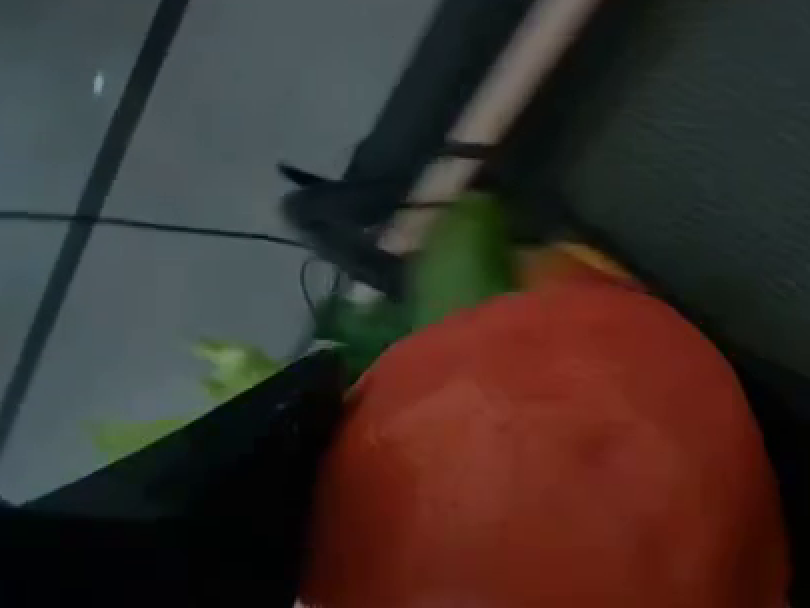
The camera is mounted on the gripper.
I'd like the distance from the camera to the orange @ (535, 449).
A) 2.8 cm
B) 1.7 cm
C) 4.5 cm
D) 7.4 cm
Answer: D) 7.4 cm
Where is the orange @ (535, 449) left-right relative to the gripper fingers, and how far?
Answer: 0.4 cm to the left
